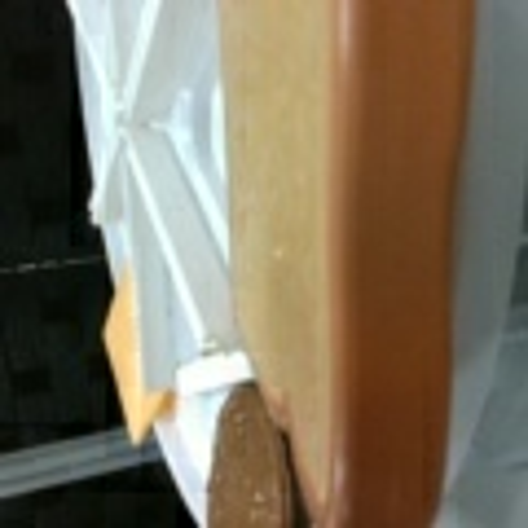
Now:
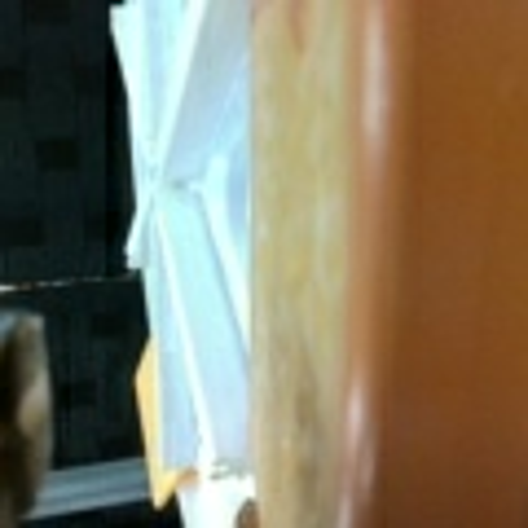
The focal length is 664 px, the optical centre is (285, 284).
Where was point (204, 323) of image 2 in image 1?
[183, 234]
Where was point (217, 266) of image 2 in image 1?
[189, 189]
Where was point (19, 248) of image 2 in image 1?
out of view
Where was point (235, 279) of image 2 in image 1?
[206, 199]
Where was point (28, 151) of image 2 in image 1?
out of view
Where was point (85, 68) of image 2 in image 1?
[21, 50]
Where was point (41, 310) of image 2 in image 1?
out of view
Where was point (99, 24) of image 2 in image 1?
out of view
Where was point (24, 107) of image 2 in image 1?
out of view
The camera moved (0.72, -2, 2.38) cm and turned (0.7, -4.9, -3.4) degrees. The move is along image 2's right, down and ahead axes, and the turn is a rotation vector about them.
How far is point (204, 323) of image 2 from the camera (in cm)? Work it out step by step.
In image 1: (183, 234)
Lens distortion: small
Without the rotation = (183, 234) rotated by (-0.7, 4.9, 3.4) degrees = (243, 238)
Disparity in y = 238 − 323 = -85 px
Pixels from centre = 238 − 284 = -46 px
Depth = (focal length × move down − pixels from centre × move ahead) / disparity = (664 × (-2) − (-46) × 2.38) / (-85) = (-1328 − (-109.48)) / (-85) = -1218.52 / (-85) = 14.3 cm
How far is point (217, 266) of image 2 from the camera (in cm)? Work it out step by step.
In image 1: (189, 189)
Lens distortion: small
Without the rotation = (189, 189) rotated by (-0.7, 4.9, 3.4) degrees = (252, 194)
Disparity in y = 194 − 266 = -72 px
Pixels from centre = 194 − 284 = -90 px
Depth = (focal length × move down − pixels from centre × move ahead) / disparity = (664 × (-2) − (-90) × 2.38) / (-72) = (-1328 − (-214.2)) / (-72) = -1113.8 / (-72) = 15.5 cm
